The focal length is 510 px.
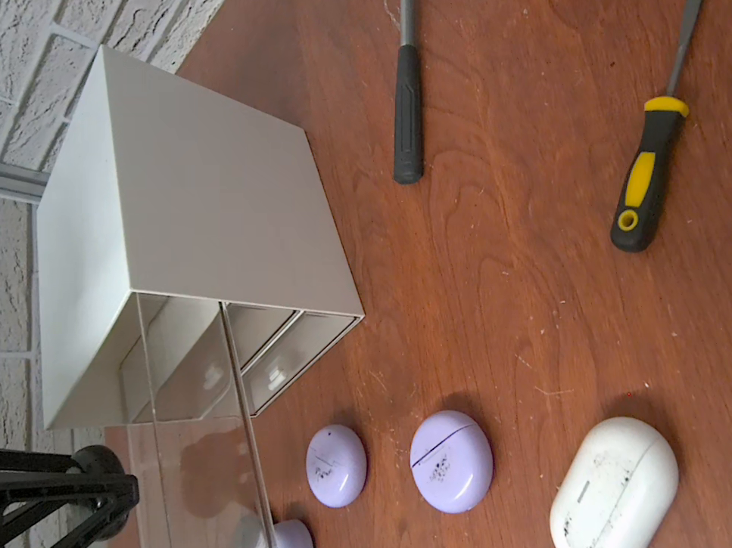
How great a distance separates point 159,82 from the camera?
35.9 centimetres

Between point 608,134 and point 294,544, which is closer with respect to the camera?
point 608,134

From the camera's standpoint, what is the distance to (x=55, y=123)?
75.9 centimetres

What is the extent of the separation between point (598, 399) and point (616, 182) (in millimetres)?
94

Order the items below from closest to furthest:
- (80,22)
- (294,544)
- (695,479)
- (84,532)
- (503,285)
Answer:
(695,479) → (503,285) → (84,532) → (294,544) → (80,22)

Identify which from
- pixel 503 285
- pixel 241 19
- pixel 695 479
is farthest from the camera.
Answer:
pixel 241 19

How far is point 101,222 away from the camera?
30.5 centimetres

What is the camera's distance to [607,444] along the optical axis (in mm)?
191

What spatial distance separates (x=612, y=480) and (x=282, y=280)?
0.212 meters

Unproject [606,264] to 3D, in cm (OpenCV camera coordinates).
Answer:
(11.2, -0.4, 22.3)

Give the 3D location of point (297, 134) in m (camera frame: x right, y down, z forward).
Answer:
(-0.049, -0.100, 0.421)

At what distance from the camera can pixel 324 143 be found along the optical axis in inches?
15.96

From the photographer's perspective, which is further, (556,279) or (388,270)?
(388,270)

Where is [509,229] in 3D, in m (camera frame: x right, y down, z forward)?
(0.077, -0.022, 0.267)

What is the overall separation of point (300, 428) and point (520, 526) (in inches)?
7.54

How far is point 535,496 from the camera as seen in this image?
0.233m

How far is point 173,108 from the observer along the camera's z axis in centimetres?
35.4

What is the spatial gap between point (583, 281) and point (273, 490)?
0.944 ft

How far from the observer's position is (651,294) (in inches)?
8.12

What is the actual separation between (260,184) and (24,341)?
1.933 feet

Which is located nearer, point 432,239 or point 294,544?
point 432,239

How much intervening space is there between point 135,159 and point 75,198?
6.5 cm

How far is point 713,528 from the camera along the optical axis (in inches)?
6.87
